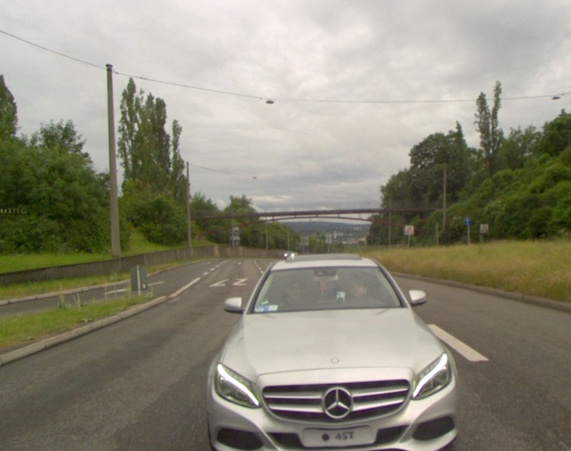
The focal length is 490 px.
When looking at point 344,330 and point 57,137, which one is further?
point 57,137

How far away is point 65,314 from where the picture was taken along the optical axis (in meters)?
13.9

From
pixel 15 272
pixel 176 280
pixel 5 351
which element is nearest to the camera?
pixel 5 351

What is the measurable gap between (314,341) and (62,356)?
6172mm

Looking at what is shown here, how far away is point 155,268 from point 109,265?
643 centimetres

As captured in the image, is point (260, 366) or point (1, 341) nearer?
point (260, 366)

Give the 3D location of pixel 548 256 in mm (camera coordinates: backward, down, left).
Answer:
(-14637, 979, -8451)

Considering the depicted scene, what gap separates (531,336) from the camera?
25.6 ft

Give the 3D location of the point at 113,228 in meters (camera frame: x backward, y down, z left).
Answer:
(-29.31, 0.23, 9.61)

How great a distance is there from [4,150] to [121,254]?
32.3ft

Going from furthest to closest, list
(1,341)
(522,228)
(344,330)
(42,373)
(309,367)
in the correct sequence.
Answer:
(522,228) > (1,341) > (42,373) > (344,330) > (309,367)

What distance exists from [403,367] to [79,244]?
3174cm

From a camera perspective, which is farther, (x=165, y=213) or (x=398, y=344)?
(x=165, y=213)

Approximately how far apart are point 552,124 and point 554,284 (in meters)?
65.6

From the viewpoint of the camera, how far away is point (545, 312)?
10239mm

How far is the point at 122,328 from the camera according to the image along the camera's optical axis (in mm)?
11409

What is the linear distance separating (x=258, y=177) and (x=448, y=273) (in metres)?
44.4

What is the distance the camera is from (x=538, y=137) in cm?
7633

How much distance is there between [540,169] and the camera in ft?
185

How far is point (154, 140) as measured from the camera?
250 feet

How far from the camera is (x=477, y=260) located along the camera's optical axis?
17.7 metres

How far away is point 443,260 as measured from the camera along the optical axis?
2159 cm

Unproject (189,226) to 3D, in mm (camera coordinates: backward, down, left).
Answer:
(-58004, 248, 10555)
